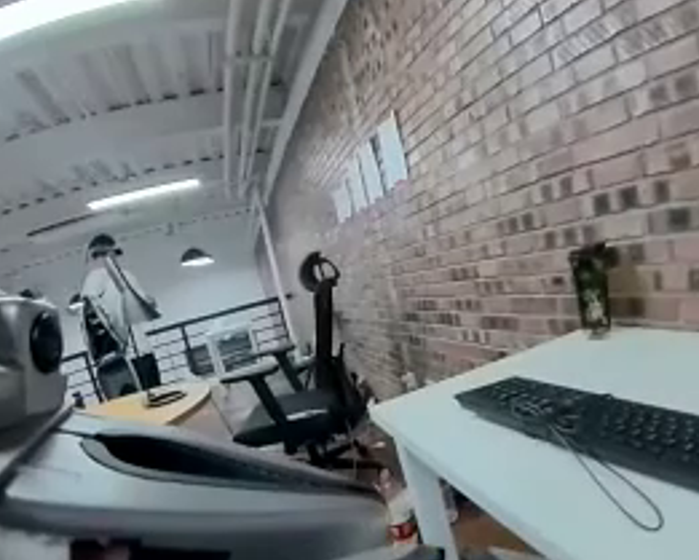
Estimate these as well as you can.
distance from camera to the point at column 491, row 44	104.0 cm
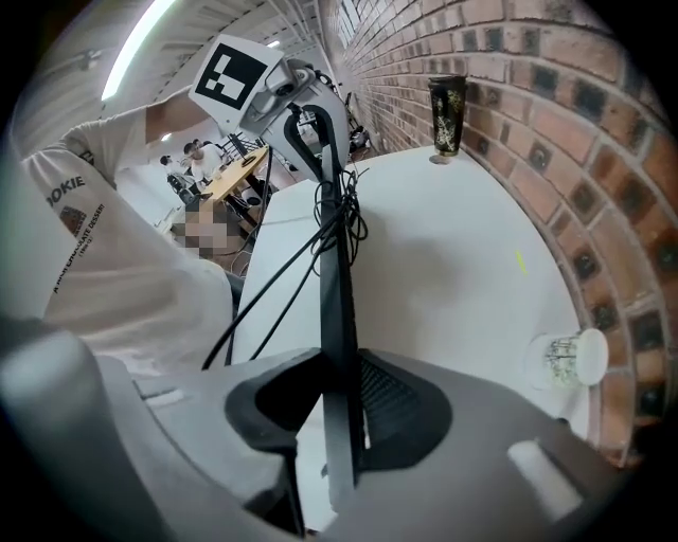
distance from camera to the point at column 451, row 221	23.7 cm
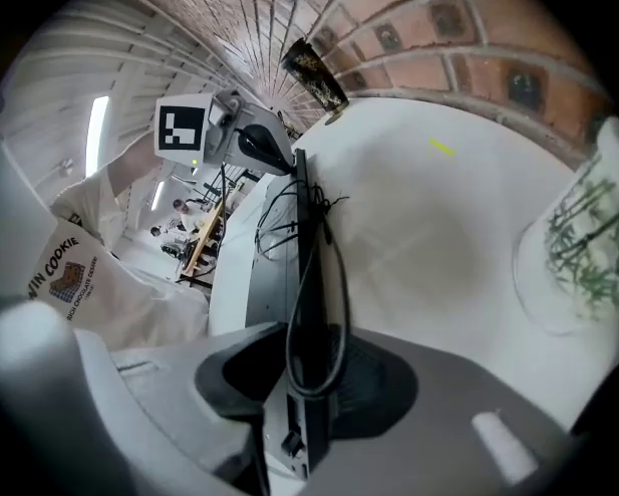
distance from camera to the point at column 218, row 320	26.9 cm
